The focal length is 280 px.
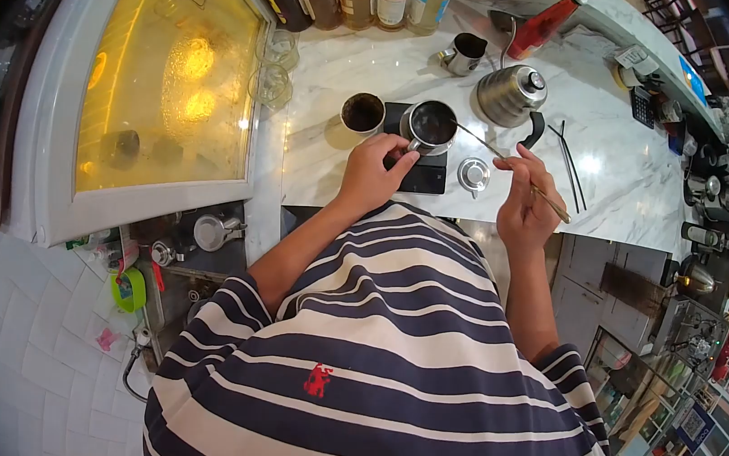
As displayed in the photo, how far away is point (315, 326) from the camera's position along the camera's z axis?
0.682 feet

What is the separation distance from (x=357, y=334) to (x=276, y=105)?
1.728 feet

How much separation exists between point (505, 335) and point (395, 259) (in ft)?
0.472

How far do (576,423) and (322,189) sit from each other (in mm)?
574

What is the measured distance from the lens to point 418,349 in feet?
0.636

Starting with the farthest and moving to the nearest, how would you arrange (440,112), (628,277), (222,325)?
(628,277), (440,112), (222,325)

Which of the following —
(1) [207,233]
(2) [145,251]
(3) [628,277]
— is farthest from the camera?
(3) [628,277]

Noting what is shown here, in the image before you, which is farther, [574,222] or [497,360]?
[574,222]

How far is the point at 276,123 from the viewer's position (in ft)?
1.820

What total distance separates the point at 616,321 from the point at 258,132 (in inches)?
60.48

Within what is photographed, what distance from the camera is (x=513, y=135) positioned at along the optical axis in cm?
54.4

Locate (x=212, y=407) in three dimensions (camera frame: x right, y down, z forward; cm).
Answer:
(-11.0, 12.5, 14.5)

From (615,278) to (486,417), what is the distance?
128.2 cm

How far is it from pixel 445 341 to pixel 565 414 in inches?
5.83

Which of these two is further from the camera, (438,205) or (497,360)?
(438,205)

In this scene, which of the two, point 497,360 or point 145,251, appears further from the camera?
point 145,251

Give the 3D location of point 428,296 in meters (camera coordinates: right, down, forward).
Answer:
(0.060, 0.064, 0.251)

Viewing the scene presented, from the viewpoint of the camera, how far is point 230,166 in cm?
46.1

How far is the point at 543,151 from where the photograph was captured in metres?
0.549

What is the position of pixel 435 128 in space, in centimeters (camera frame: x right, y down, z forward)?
(10.8, -15.5, 40.1)

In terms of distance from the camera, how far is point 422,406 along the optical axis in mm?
152

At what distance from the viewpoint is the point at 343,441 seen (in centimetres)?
13.0

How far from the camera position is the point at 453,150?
22.16 inches
